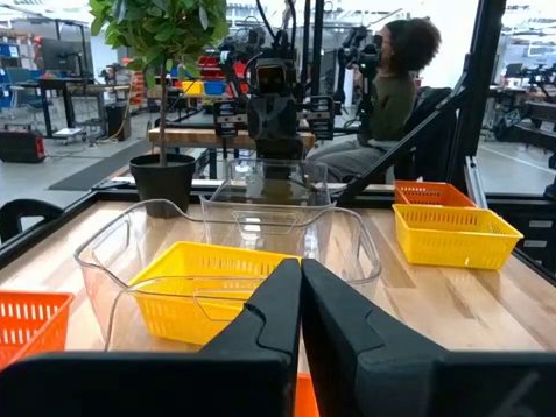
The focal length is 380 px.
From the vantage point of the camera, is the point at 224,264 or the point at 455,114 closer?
the point at 224,264

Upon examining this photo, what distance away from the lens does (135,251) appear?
581 millimetres

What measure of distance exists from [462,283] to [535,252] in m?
0.47

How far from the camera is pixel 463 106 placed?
74.7cm

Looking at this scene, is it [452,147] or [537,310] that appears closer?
[537,310]

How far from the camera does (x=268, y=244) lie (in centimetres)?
60.0

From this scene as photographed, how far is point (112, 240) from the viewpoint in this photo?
2.003 ft

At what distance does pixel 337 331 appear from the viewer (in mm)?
68

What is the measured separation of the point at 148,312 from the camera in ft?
1.23

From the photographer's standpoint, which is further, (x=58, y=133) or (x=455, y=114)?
(x=58, y=133)

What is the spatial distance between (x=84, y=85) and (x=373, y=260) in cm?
539.3

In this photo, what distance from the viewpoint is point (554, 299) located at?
18.77 inches

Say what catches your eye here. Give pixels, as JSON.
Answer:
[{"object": "person", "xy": [399, 85]}]

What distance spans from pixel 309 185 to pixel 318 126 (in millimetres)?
178

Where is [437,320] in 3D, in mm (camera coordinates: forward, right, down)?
(429, 181, 128)

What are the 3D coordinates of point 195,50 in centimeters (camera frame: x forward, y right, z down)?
(64.4, -14.2, -27.0)

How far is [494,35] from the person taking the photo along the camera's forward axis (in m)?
0.70

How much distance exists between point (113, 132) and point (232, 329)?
6313 mm
